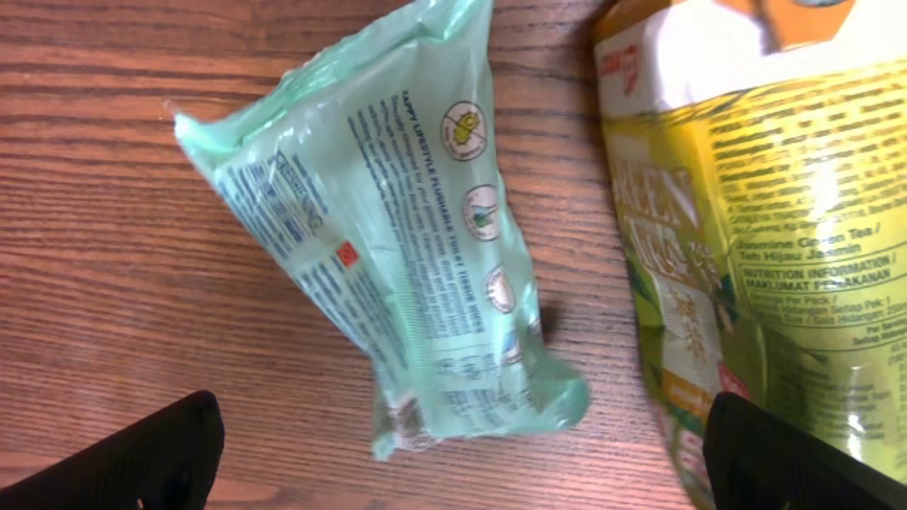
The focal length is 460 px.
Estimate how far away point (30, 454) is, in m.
0.200
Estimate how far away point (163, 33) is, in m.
0.135
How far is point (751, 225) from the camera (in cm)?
7.9
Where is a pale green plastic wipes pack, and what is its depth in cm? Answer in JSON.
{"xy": [347, 167], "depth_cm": 10.8}
